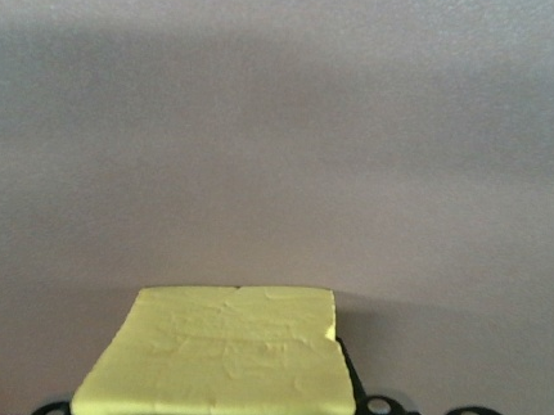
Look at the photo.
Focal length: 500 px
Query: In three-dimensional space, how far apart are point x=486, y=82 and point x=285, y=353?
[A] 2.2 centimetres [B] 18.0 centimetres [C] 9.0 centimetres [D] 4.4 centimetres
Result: C
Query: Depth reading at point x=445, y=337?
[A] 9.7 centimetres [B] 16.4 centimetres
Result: B
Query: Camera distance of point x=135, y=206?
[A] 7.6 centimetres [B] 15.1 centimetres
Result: B
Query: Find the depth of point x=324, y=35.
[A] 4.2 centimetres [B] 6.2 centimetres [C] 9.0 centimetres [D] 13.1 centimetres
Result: D
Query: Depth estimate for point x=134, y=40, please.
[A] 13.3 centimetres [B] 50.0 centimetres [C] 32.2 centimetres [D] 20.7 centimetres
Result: A
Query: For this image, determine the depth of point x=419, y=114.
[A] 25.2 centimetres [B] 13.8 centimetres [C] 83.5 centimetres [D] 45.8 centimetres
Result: B
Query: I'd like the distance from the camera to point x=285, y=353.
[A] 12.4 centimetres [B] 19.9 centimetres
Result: A
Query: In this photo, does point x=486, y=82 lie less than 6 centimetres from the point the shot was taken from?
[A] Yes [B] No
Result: B
